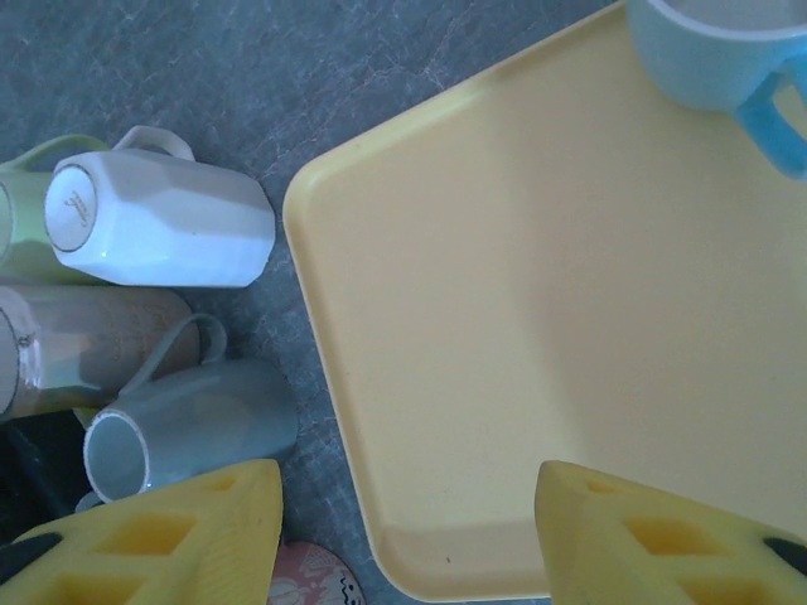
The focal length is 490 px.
Were the light blue mug at [713, 57] exchanged with an item placed at the very middle of the picture, in which direction, left or right, would the item be carried?
right
Sliding the green mug at [25, 208] straight sideways out of the frame, which way is the shorter trip, right or left?
left
If the white mug at [164, 221] shifted slightly left in the frame, would the horizontal distance between the white mug at [164, 221] and the green mug at [25, 208] shrink?
yes
Were the wrist camera rolled upside down about its lens axis, would the tan speckled mug at [90, 343] show up to the right or left of the light blue mug at [713, 57]?
right
Suppose a radar at the camera lens pinged once. Would the echo off the green mug at [25, 208] arrive before the echo off the light blue mug at [713, 57]?
no
After a vertical flip (top swapped with bottom), which half of the image would the part of the yellow tray at [530, 315] be in, left or right?
right
